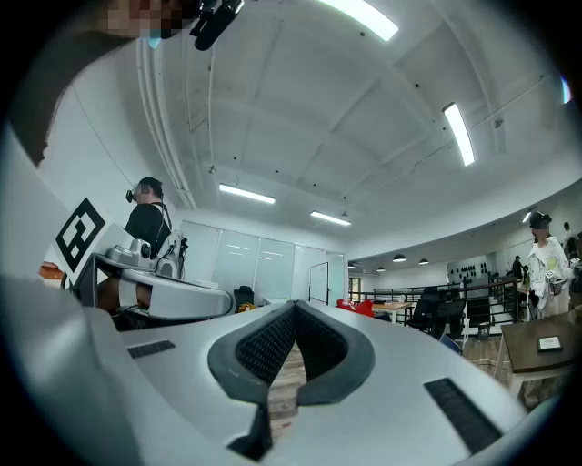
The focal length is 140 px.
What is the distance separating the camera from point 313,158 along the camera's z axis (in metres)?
2.94

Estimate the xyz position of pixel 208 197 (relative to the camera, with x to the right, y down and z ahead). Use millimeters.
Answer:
(-2546, -1079, 3663)

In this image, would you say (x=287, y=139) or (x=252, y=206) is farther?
(x=252, y=206)

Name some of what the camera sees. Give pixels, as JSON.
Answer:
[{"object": "red garment", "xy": [356, 308]}]

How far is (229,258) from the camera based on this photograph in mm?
3496

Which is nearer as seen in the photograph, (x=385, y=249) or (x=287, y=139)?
(x=287, y=139)

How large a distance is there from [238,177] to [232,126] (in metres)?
1.39

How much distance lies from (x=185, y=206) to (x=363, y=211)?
5.77m

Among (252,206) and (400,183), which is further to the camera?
(252,206)

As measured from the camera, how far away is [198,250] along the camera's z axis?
3.20m

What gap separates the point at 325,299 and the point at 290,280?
1.37 m

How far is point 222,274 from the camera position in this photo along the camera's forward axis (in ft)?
10.78

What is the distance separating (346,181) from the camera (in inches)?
137.27

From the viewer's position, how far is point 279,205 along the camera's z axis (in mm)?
4526

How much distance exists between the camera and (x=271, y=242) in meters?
4.13

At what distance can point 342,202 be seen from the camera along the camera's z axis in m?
4.24

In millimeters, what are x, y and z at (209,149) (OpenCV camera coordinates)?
(-2013, -2000, 2690)

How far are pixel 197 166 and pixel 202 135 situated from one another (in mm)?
715
